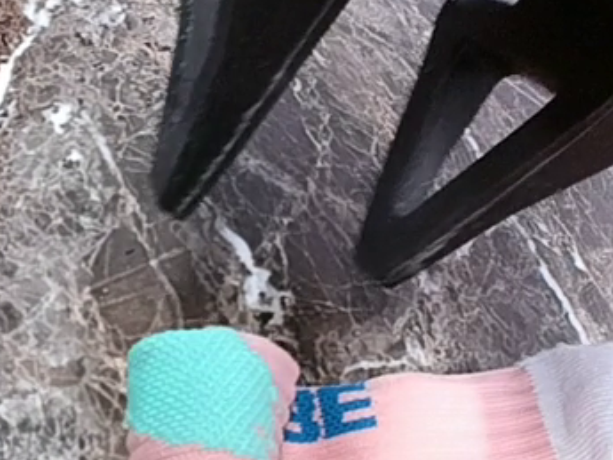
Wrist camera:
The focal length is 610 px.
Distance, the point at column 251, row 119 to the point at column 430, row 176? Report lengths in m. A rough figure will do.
My estimate is 0.06 meters.
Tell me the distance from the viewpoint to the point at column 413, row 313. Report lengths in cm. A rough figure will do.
16 centimeters or so.
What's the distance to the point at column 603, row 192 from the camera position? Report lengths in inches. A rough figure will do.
10 inches from the camera.
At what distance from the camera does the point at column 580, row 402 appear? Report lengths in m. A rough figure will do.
Estimated at 0.14 meters.
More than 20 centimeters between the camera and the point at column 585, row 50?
no
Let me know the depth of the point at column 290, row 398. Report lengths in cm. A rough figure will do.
The camera is 11 centimeters from the point at column 290, row 398.
